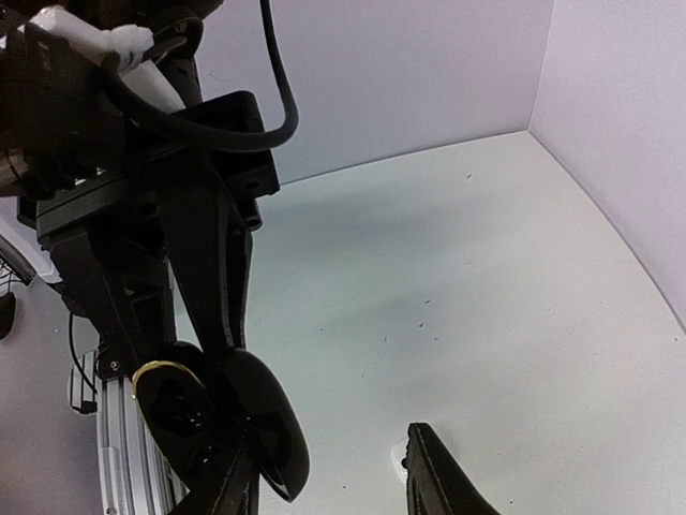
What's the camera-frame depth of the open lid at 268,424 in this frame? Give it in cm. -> 9.1 centimeters.
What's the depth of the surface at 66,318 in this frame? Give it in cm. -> 50.1 centimeters.
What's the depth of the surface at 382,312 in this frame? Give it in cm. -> 46.1 centimeters.
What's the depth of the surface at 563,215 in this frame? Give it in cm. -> 52.1 centimeters.
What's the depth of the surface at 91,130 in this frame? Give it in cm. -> 6.1 centimeters.
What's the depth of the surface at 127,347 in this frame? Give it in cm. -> 10.8 centimeters.
